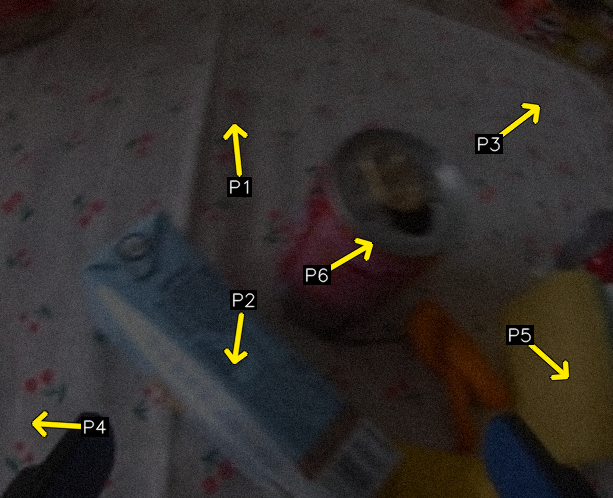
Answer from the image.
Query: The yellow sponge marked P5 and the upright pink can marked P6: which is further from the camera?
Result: The yellow sponge
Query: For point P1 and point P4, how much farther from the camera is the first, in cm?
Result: 8.7 cm
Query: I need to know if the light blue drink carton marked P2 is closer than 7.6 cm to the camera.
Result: No
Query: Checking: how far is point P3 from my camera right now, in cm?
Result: 32.7 cm
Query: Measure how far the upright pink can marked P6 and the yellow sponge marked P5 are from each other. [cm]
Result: 11.3 cm
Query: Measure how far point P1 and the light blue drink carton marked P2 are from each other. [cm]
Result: 14.1 cm
